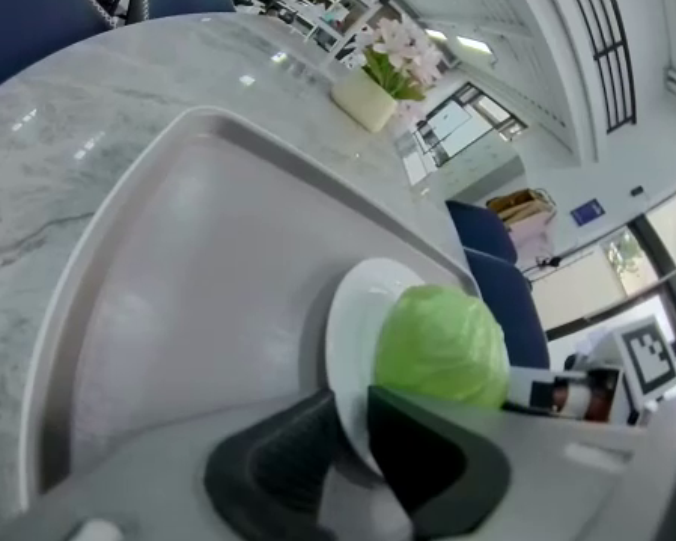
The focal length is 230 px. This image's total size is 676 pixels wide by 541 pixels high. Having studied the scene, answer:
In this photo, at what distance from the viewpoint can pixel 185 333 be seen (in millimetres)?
84

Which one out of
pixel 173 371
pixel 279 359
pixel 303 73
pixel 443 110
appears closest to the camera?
pixel 173 371

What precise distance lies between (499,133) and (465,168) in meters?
0.923

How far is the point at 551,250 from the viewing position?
241.1 cm

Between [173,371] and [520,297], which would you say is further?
[520,297]

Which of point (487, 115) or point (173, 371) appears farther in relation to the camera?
point (487, 115)

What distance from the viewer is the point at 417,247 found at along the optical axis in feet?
0.820

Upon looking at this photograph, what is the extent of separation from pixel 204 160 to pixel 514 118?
5.334m

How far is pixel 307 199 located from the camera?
0.554 feet

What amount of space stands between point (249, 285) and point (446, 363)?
0.376 feet

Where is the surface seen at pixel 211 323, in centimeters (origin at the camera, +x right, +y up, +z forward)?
(-5.7, -2.3, 9.3)

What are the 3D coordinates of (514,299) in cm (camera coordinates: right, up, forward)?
(36.4, -5.7, 39.8)

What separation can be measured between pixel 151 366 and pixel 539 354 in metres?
0.533

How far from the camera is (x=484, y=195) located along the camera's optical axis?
3.453m

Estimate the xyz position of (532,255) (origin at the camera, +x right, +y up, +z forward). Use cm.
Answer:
(269.9, 23.0, 259.0)

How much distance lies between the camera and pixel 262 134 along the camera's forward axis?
14.4 cm

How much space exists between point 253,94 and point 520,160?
167.25 inches

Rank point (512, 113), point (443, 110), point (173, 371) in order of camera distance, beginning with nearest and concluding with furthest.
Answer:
point (173, 371) → point (512, 113) → point (443, 110)

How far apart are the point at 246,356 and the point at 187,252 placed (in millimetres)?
57

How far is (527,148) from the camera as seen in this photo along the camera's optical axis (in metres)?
2.978

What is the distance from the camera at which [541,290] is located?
2.625 m

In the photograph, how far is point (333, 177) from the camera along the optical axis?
7.03 inches

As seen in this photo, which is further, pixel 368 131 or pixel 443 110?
pixel 443 110
